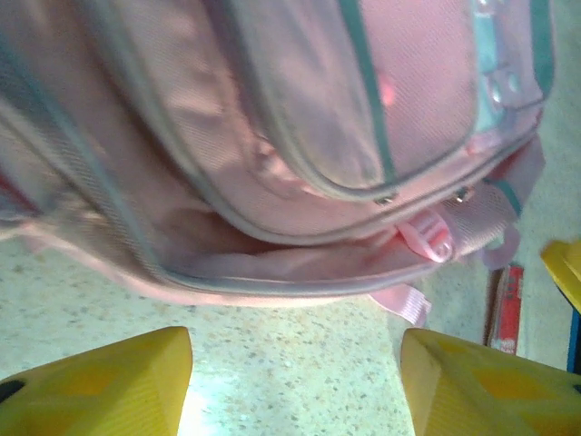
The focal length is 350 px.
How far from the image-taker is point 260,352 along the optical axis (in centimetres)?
21.9

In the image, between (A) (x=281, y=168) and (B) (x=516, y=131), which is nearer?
(A) (x=281, y=168)

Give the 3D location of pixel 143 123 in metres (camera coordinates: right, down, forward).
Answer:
(-0.048, -0.031, 0.116)

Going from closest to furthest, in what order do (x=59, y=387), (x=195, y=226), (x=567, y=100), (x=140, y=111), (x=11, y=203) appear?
(x=59, y=387) < (x=11, y=203) < (x=140, y=111) < (x=195, y=226) < (x=567, y=100)

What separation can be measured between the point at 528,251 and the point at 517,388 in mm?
462

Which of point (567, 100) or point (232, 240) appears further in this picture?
point (567, 100)

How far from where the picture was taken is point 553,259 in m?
0.24

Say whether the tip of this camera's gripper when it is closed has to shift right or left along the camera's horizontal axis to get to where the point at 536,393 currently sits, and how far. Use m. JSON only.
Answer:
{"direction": "right", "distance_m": 0.043}

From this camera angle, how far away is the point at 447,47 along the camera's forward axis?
0.579 feet

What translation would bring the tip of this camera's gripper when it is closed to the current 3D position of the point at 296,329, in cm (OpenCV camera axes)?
(0.3, 4.0, 14.2)

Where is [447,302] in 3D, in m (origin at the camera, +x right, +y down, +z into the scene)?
(0.152, 0.083, 0.342)

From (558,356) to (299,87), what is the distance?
24.85 inches

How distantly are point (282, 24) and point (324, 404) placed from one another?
24.3cm

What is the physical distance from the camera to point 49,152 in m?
0.09

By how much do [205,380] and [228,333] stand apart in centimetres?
2.8

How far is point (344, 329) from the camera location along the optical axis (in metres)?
0.26

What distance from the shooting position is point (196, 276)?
118 millimetres

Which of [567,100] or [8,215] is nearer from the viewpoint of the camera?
[8,215]

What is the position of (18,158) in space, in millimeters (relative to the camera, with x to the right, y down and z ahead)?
(-69, -15, 89)

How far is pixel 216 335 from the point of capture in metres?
0.20

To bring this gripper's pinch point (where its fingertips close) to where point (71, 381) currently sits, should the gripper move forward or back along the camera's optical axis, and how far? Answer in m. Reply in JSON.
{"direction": "back", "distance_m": 0.025}

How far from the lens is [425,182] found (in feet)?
0.65

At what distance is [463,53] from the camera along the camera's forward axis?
18.4cm

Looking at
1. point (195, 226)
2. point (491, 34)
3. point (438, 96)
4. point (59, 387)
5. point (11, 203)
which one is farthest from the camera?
point (491, 34)

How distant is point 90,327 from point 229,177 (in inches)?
4.04

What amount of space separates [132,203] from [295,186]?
0.07m

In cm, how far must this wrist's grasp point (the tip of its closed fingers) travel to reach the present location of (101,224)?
6.5
